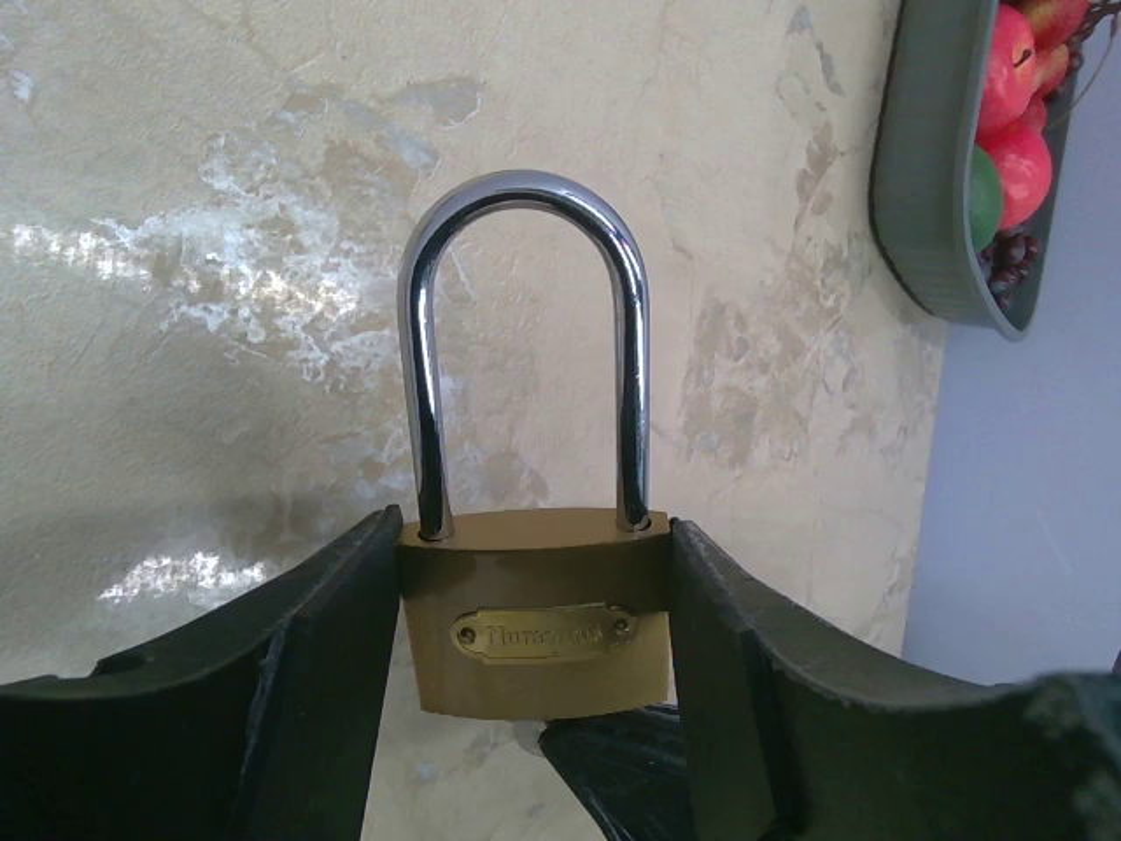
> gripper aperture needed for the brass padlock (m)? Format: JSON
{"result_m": 0.048}
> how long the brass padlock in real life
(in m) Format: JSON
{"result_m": 0.109}
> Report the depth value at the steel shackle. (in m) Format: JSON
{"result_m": 0.126}
